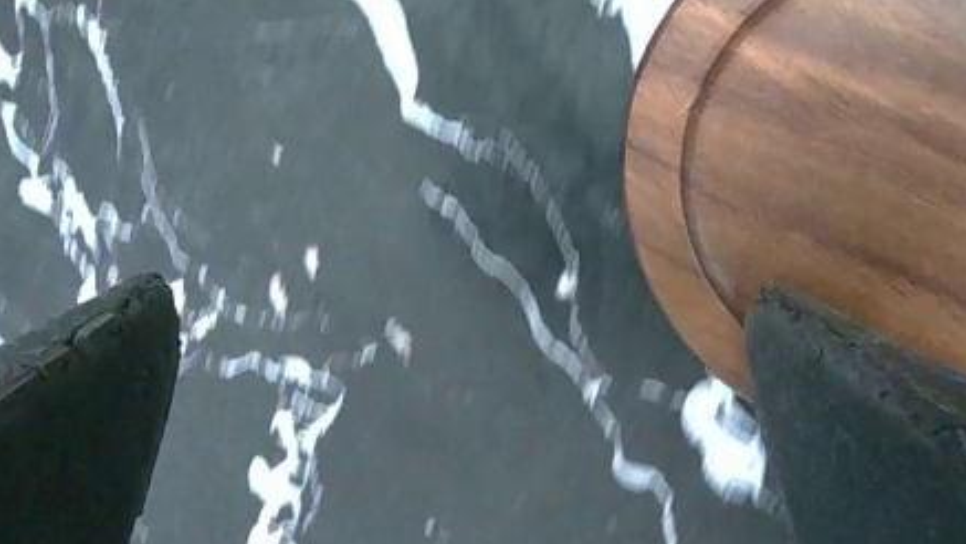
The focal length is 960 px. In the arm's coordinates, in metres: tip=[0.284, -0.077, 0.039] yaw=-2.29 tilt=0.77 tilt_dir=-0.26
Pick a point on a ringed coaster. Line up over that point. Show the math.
Ringed coaster: pixel (964, 129)
Where the gripper would land: (521, 252)
Error right in the image ≈ 0.069 m
Error up in the image ≈ 0.027 m
Image right, in the arm's axes = (cos(yaw), sin(yaw)) = (cos(-2.29), sin(-2.29)) = (-0.659, -0.752)
Image up, in the arm's axes = (-sin(yaw), cos(yaw)) = (0.752, -0.659)
Move = error right · image right + error up · image up = 0.069 · (-0.659, -0.752) + 0.027 · (0.752, -0.659) = (-0.025, -0.070) m
New position = tip + move = (0.284, -0.077) + (-0.025, -0.070) = (0.259, -0.147) m
Distance to move = √((-0.025)² + (-0.070)²) = 0.074 m
Lined up to begin with (within 0.02 m)? 0.074 ≥ 0.02, so no
